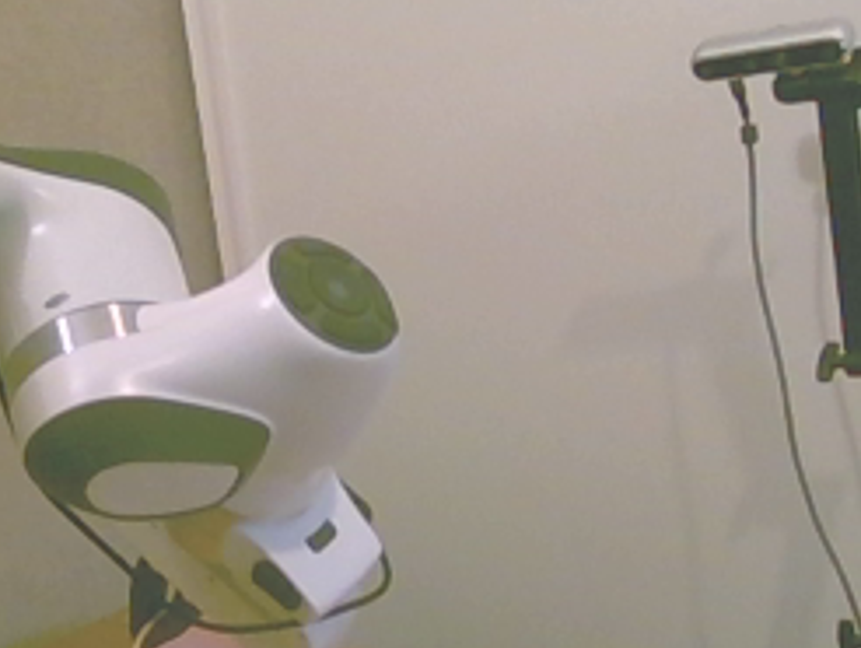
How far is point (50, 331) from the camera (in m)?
0.602
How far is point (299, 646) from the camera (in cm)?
74.5
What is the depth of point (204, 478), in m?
0.618
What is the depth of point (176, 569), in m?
0.786
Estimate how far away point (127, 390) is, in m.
0.586
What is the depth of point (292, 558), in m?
0.706
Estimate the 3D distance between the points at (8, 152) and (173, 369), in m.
0.137
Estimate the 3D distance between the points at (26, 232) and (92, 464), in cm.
11.9
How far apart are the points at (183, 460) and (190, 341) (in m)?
0.052
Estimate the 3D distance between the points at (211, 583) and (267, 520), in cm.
9.3
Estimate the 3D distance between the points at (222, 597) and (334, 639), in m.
0.071
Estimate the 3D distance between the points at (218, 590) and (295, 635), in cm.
5.6
